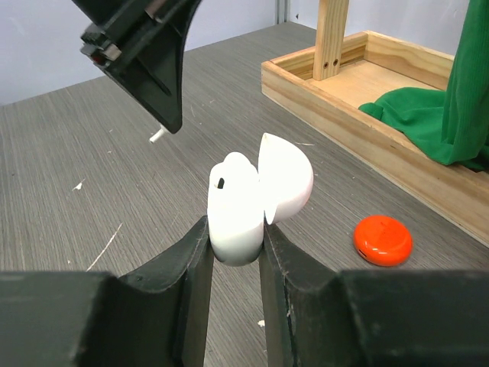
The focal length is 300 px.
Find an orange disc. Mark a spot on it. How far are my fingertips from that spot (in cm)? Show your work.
Where the fingertips would meet: at (236, 223), depth ≈ 14.9 cm
Orange disc: at (383, 240), depth ≈ 26.0 cm
Forward = object depth − fingertip depth = 26.0 − 14.9 = 11.1 cm
Right of the fingertips ≈ 12.6 cm
Down from the fingertips ≈ 2.9 cm
Distance = √(forward² + right² + down²) = √(11.1² + 12.6² + 2.9²) = 17.0 cm
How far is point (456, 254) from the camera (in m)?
0.27
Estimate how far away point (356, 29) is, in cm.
66.1
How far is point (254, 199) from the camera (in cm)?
10.8
